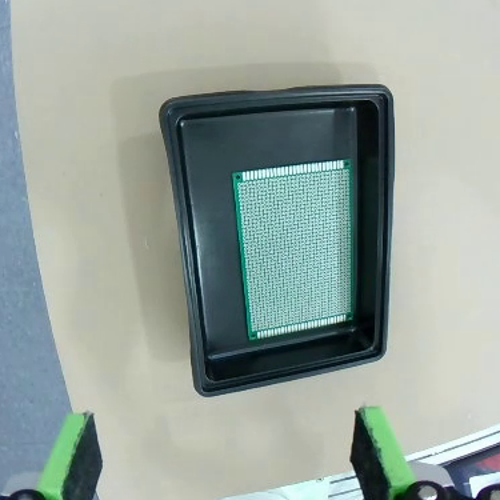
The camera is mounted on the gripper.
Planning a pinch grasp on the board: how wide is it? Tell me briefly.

From the image, the width of the board is estimated at 0.080 meters.

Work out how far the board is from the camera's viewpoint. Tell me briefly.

Along the camera's viewing axis, the board is 0.321 meters out.

